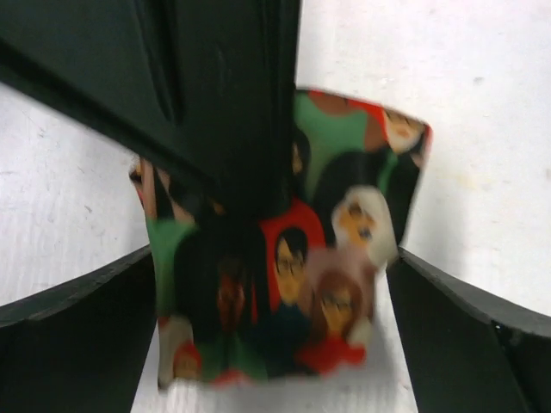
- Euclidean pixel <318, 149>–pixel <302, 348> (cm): 5
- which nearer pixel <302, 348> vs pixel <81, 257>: pixel <302, 348>
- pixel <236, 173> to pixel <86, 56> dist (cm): 4
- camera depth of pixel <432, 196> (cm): 17
